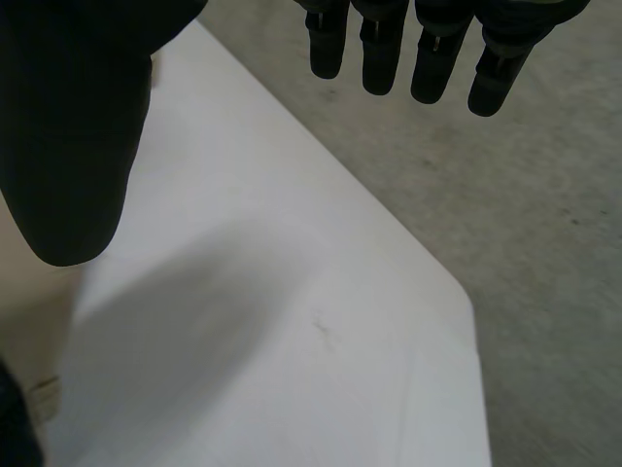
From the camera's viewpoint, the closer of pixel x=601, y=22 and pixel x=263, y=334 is pixel x=263, y=334.
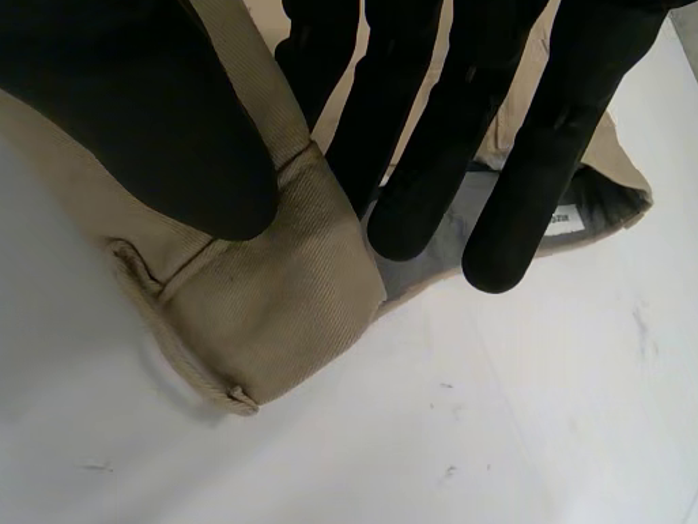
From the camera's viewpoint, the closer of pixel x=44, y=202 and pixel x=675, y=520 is pixel x=44, y=202.
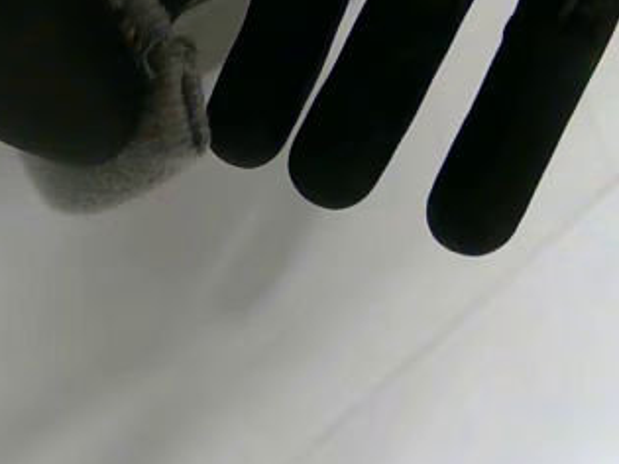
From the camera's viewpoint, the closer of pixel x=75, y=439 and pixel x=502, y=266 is pixel x=75, y=439.
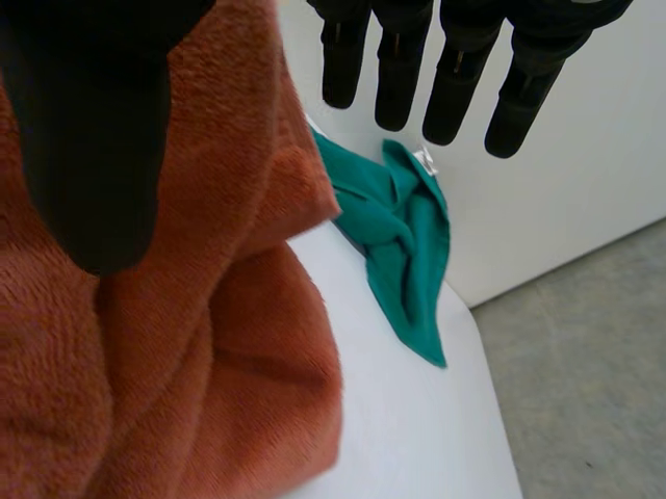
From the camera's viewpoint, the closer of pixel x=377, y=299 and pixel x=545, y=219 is pixel x=377, y=299.
